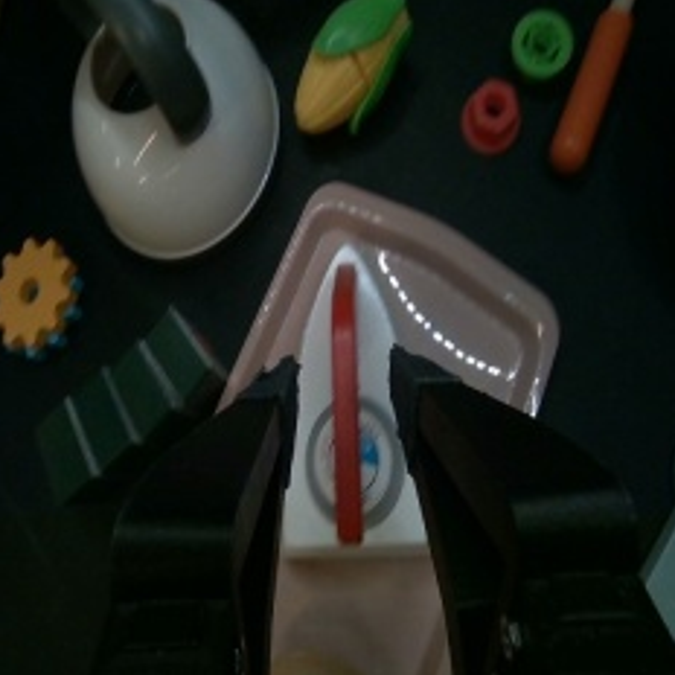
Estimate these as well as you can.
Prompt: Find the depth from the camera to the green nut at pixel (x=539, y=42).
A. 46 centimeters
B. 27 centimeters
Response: B

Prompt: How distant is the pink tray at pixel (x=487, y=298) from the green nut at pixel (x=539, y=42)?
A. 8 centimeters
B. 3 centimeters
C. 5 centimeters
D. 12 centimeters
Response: D

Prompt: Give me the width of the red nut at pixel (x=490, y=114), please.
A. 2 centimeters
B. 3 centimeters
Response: B

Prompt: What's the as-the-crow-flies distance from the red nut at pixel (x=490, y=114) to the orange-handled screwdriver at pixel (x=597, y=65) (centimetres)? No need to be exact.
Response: 6 centimeters.

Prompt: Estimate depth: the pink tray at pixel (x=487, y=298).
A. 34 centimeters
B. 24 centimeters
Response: B

